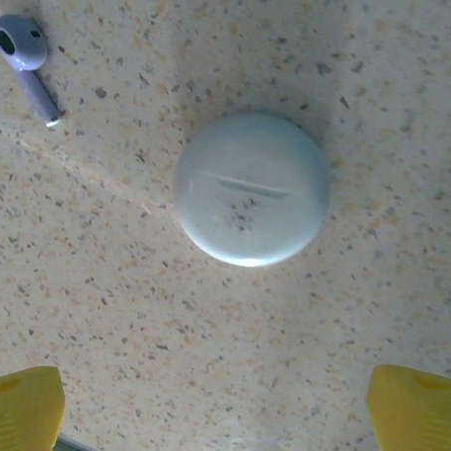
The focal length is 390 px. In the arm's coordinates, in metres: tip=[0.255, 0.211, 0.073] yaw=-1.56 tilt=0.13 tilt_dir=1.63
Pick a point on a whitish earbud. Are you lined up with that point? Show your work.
Whitish earbud: pixel (20, 38)
Going straight down, the gripper lands at: (234, 257)
Gap right in the picture ~ -0.063 m
Gap up in the picture ~ 0.077 m
Picture right, in the arm's axes = (cos(yaw), sin(yaw)) = (cos(-1.56), sin(-1.56)) = (0.011, -1.000)
Picture up, in the arm's axes = (-sin(yaw), cos(yaw)) = (1.000, 0.011)
Move = gap right * picture right + gap up * picture up = -0.063 * (0.011, -1.000) + 0.077 * (1.000, 0.011) = (0.076, 0.064) m
Goal = tip + move = (0.255, 0.211) + (0.076, 0.064) = (0.331, 0.275) m
Length of the move = sqrt(0.076**2 + 0.064**2) = 0.099 m
Lined up (within 0.02 m)? 0.099 >= 0.02, so no
